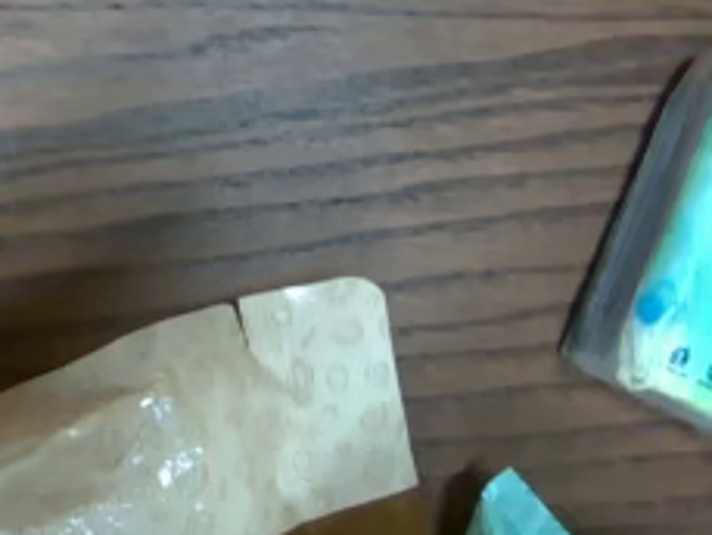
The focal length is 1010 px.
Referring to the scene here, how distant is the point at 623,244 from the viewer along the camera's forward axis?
8.80 inches

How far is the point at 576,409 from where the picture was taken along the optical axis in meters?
0.23

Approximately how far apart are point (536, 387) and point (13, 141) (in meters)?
0.12

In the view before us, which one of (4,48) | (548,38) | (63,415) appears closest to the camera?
(63,415)

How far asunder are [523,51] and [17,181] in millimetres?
114

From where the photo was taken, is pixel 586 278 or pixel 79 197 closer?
pixel 79 197

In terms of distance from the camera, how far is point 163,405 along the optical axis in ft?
0.59

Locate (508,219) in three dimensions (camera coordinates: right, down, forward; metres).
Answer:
(0.032, -0.011, 0.228)

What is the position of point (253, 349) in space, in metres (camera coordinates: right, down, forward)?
(-0.019, 0.015, 0.187)

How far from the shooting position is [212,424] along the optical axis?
0.599 ft

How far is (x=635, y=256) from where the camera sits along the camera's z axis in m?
0.22

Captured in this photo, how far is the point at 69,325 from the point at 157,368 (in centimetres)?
3.8

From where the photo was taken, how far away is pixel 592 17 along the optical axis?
23.0 cm

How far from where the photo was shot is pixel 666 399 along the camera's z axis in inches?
8.33

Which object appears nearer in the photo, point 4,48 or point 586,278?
point 4,48

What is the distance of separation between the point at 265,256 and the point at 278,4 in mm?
54

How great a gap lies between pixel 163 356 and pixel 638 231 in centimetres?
10.3

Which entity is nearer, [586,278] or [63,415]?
[63,415]

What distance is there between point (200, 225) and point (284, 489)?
2.34 inches

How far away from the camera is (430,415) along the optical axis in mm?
226

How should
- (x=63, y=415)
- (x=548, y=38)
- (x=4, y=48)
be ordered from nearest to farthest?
(x=63, y=415), (x=4, y=48), (x=548, y=38)

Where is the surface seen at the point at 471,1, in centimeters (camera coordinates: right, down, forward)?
(2.5, -5.9, 22.4)

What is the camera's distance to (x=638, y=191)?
0.23 meters
